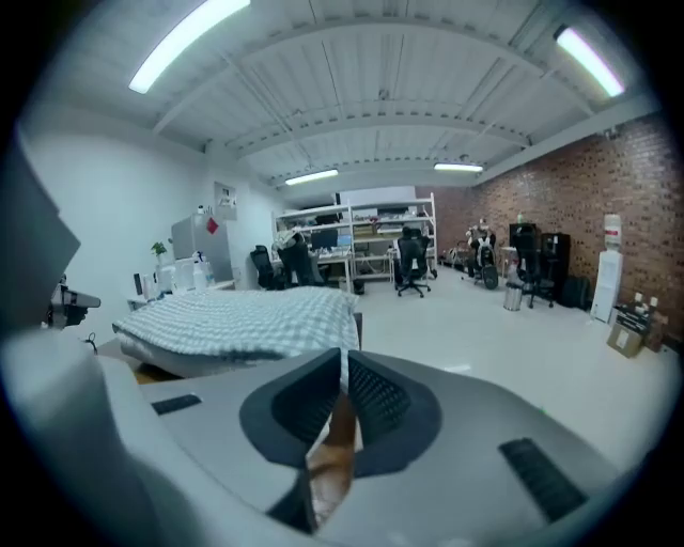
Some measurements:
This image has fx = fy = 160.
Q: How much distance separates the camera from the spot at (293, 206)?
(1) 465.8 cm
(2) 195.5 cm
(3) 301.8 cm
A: (1)
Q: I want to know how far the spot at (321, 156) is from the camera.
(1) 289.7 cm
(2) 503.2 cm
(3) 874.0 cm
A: (1)
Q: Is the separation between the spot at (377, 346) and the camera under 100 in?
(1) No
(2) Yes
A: (2)
